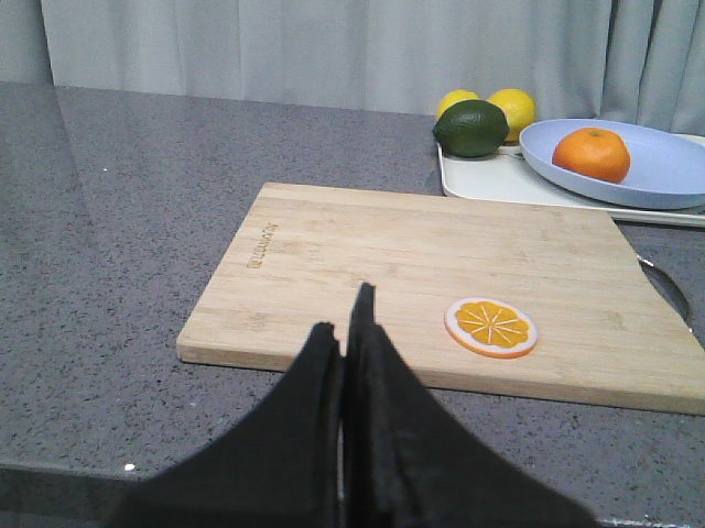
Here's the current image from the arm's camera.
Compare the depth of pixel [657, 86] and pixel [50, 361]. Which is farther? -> pixel [657, 86]
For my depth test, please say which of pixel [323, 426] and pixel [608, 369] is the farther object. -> pixel [608, 369]
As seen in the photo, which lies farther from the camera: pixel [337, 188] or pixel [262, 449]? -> pixel [337, 188]
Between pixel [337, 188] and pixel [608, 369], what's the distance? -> around 11.3 inches
